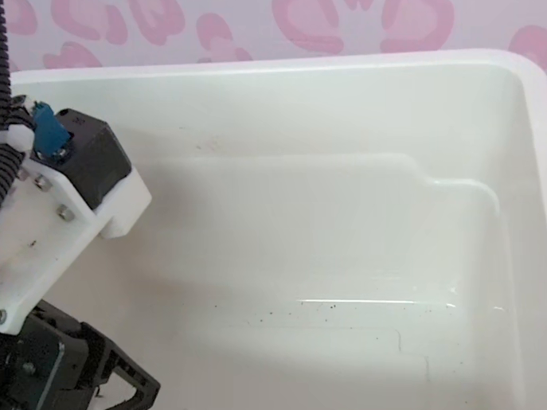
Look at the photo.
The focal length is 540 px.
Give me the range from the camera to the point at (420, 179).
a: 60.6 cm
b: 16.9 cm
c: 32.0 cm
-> c: 32.0 cm
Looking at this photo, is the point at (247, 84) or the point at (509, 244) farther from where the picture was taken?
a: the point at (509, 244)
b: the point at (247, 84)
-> b: the point at (247, 84)
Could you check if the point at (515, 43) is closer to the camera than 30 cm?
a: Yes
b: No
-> b: No
